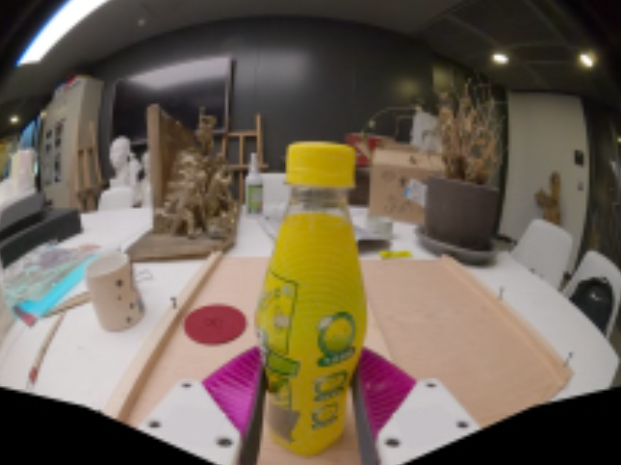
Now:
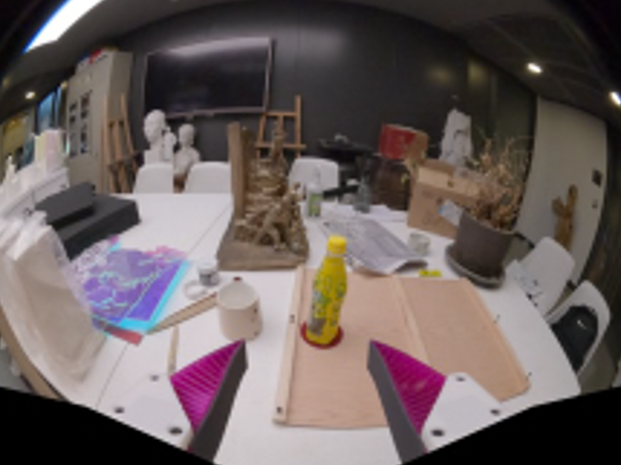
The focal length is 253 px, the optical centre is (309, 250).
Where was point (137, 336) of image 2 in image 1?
[32, 319]
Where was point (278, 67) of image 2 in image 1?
[238, 89]
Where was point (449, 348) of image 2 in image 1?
[431, 339]
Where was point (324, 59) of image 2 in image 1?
[284, 75]
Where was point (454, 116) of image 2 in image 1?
[421, 117]
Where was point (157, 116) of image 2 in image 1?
[122, 142]
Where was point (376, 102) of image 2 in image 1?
[339, 115]
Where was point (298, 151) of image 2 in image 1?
[260, 169]
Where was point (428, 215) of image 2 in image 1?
[392, 200]
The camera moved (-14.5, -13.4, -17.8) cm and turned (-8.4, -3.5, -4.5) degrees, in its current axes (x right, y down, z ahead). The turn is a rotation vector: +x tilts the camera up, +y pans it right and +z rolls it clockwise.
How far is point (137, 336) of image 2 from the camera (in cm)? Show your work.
In image 1: (32, 319)
Lens distortion: too large to triangulate
Depth ≈ 43.6 cm
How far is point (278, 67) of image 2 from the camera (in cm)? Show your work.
In image 1: (238, 89)
Lens distortion: too large to triangulate
Depth ≈ 207.7 cm
